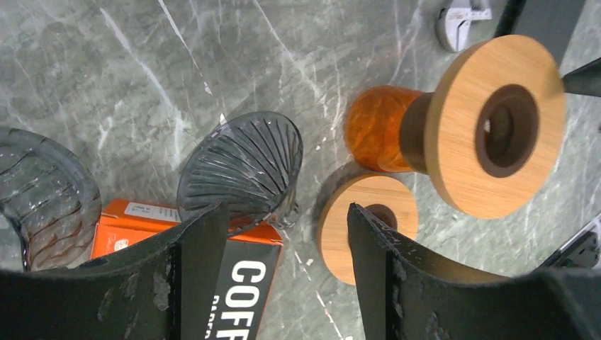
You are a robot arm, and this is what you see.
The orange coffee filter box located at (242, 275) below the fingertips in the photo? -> yes
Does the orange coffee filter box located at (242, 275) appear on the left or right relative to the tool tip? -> left
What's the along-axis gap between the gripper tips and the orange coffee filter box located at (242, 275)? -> 0.8 centimeters
